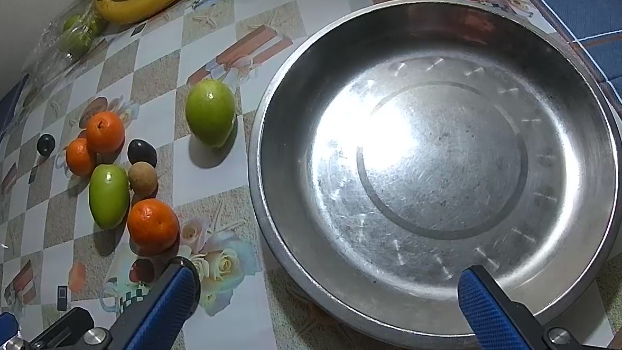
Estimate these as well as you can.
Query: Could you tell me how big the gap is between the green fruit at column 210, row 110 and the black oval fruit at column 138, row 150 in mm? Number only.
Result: 47
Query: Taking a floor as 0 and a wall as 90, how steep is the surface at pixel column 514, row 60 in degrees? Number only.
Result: 53
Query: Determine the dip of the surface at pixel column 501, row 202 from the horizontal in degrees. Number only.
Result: 1
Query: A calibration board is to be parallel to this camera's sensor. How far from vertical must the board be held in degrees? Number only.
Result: 62
